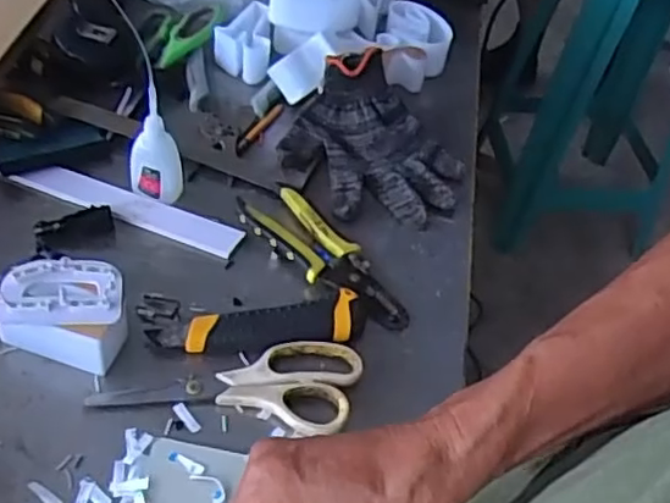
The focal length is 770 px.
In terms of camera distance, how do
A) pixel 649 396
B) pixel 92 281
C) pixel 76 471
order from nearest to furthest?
pixel 649 396
pixel 76 471
pixel 92 281

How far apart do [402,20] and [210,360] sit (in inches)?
18.85

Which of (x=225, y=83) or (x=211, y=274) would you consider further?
(x=225, y=83)

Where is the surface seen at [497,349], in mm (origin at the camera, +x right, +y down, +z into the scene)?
(331, 201, 1584)

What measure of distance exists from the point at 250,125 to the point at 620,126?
1.542 metres

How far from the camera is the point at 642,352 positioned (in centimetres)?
34.9

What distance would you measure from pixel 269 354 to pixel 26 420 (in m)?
0.169

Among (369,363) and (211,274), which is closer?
(369,363)

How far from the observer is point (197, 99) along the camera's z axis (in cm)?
75.5

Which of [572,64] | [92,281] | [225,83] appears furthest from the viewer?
[572,64]

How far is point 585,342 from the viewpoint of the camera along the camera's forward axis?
350 mm

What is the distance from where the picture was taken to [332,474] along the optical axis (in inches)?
12.64

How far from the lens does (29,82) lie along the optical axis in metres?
0.739

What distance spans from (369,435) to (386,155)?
0.431m

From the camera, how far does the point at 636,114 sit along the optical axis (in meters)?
2.038

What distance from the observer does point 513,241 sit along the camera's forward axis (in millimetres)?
1747

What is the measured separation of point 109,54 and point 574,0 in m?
1.665

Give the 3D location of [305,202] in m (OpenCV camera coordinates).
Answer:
(-0.025, -0.043, 0.669)

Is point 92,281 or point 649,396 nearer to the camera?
point 649,396

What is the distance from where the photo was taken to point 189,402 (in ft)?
1.751

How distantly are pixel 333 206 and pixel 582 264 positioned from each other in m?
1.222

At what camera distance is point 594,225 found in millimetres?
1791

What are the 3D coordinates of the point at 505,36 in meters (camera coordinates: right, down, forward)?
(0.468, -0.590, 2.125)
